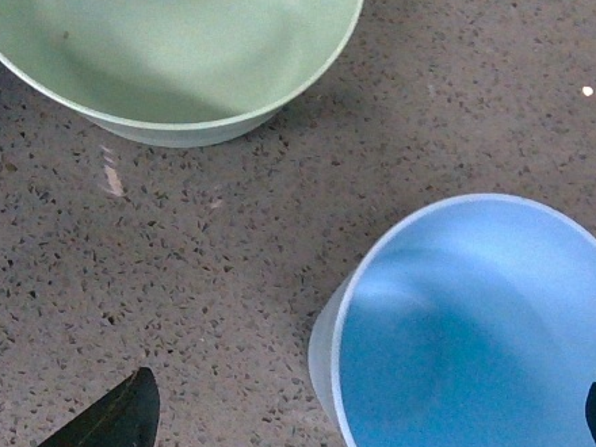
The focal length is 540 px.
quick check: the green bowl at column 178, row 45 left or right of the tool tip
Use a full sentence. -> Horizontally, the green bowl at column 178, row 45 is offset from the gripper to the left.
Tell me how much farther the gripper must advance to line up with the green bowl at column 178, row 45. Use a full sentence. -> Projected onto the approach axis, the distance from the fingertips to the green bowl at column 178, row 45 comes to 5.4 in.
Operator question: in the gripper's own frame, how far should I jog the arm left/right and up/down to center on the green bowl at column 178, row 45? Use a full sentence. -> It's 2.4 in left and 1.7 in up in the gripper's frame.
